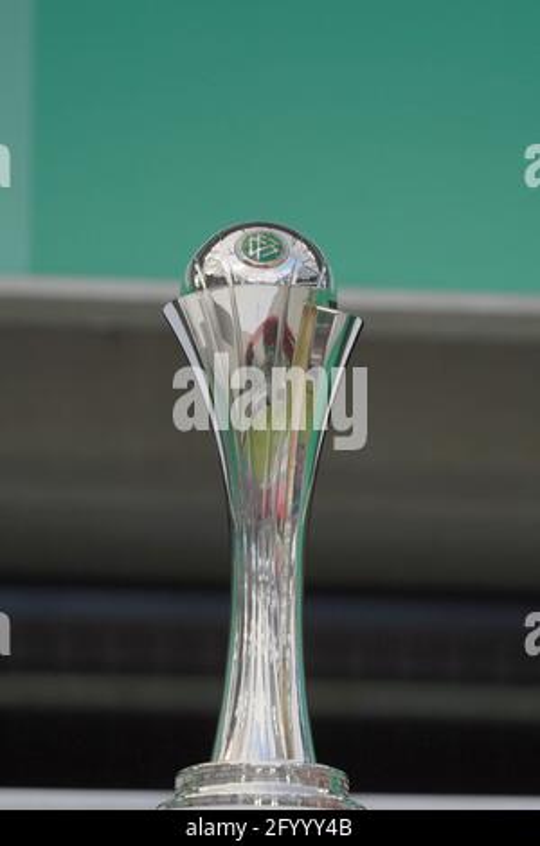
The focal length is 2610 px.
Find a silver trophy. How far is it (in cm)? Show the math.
Pixel: (267, 499)
Opposite edges: (261, 224), (272, 807)
Span in the image = √((272 - 261)² + (807 - 224)²) = 583 px
Actual span ≈ 55.1 cm
Depth = focal length × actual span / span in the image = 2610 × 55.1 / 583 = 246.7 cm
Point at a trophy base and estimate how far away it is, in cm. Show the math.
Pixel: (261, 787)
Opposite edges: (177, 787), (348, 787)
Span in the image = 348 - 177 = 171 px
Actual span ≈ 15.2 cm
Depth = focal length × actual span / span in the image = 2610 × 15.2 / 171 = 232.0 cm
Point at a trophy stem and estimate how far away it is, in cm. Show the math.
Pixel: (265, 650)
Opposite edges: (263, 762), (269, 519)
Span in the image = √((269 - 263)² + (762 - 519)²) = 243 px
Actual span ≈ 22.9 cm
Depth = focal length × actual span / span in the image = 2610 × 22.9 / 243 = 246.0 cm
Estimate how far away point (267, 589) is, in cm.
247.2
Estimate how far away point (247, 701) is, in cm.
244.0
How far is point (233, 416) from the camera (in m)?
2.485
